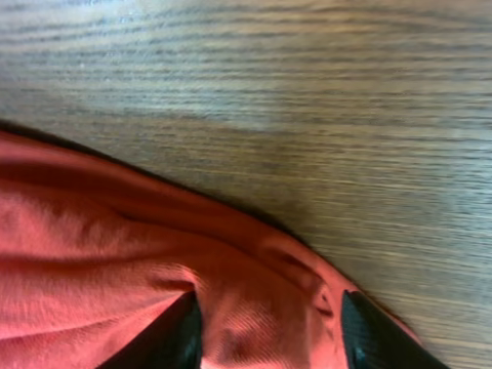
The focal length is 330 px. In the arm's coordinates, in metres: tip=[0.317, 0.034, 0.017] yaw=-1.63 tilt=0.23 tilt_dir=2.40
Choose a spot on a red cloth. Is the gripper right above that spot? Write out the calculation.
Red cloth: pixel (88, 241)
Spot straight below the gripper: (289, 248)
Error right in the image ≈ -0.064 m
Error up in the image ≈ 0.005 m
Image right, in the arm's axes = (cos(yaw), sin(yaw)) = (cos(-1.63), sin(-1.63)) = (-0.059, -0.998)
Image up, in the arm's axes = (-sin(yaw), cos(yaw)) = (0.998, -0.059)
Move = error right × image right + error up × image up = -0.064 × (-0.059, -0.998) + 0.005 × (0.998, -0.059) = (0.009, 0.064) m
New position = tip + move = (0.317, 0.034) + (0.009, 0.064) = (0.326, 0.098) m
Distance to move = √(0.009² + 0.064²) = 0.065 m
Lined up (within 0.02 m)? 0.065 ≥ 0.02, so no
